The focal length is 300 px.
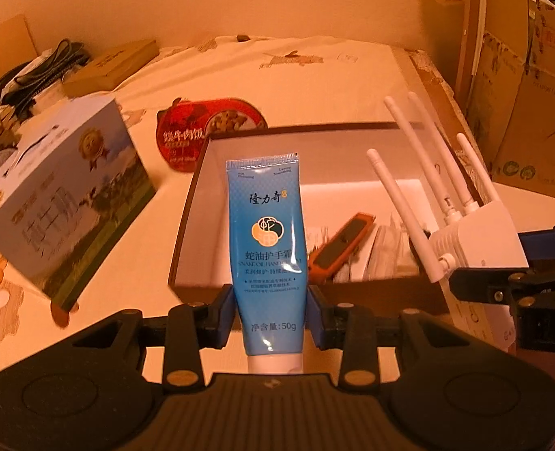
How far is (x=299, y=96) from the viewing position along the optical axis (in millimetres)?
701

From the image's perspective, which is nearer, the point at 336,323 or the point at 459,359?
the point at 459,359

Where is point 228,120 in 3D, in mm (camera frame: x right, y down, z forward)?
(-82, -178, 486)

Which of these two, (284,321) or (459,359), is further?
(284,321)

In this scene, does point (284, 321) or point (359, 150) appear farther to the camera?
point (359, 150)

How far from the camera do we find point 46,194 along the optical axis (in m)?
0.308

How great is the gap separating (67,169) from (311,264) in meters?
0.343

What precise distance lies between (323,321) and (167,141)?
503 millimetres

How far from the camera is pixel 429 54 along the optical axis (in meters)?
0.882

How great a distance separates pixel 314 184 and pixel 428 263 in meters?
0.349

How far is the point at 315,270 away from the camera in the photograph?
33.8 centimetres

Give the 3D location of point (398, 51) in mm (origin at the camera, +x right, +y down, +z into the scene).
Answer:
(423, -601, 864)

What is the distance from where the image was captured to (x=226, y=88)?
0.770 m

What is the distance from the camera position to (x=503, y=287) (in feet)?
0.369

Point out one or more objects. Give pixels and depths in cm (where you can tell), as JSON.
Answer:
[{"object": "table", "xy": [321, 81], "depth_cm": 74.4}, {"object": "blue hand-cream tube", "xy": [266, 244], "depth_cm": 15.9}, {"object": "red round lid", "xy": [203, 126]}, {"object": "open box", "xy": [199, 212], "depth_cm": 36.9}, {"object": "blue milk carton", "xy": [65, 200], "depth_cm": 34.0}]

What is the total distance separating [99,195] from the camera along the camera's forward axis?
0.399 m

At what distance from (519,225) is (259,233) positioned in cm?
57.9

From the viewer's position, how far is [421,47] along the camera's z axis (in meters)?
0.872
